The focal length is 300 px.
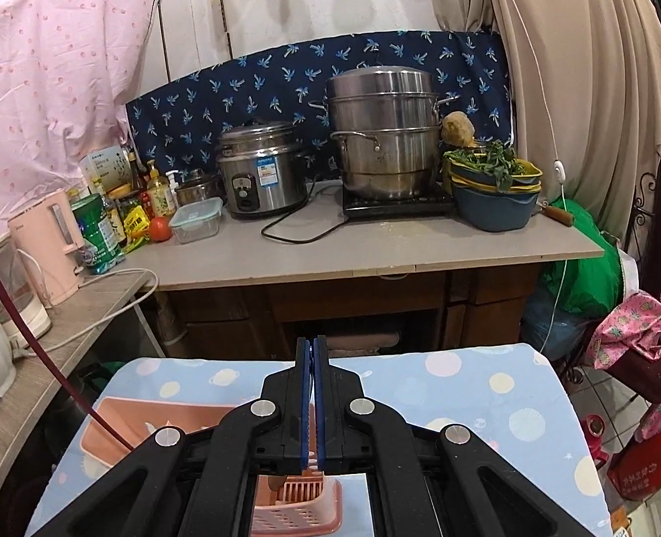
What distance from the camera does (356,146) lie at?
0.674m

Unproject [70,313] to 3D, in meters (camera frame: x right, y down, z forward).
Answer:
(-0.547, 0.095, 0.466)

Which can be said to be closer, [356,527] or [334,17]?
[356,527]

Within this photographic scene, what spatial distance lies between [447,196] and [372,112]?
0.920 ft

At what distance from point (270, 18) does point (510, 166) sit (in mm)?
987

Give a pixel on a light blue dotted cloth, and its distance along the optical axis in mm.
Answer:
(457, 384), 338 mm

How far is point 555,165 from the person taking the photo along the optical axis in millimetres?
620

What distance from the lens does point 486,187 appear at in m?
0.562

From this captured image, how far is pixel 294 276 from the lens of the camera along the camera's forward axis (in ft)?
1.855

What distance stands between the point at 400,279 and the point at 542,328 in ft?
1.789

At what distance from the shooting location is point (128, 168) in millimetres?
986

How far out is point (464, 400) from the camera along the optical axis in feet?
1.030

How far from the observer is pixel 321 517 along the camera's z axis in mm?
180

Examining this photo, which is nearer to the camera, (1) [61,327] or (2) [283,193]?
(1) [61,327]

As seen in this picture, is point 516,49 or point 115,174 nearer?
point 516,49

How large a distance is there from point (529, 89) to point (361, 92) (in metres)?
0.619

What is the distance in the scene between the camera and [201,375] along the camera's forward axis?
404 mm

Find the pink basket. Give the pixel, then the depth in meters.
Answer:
(122,416), 0.198 meters

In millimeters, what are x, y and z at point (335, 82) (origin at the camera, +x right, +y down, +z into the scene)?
(19, -447, 637)
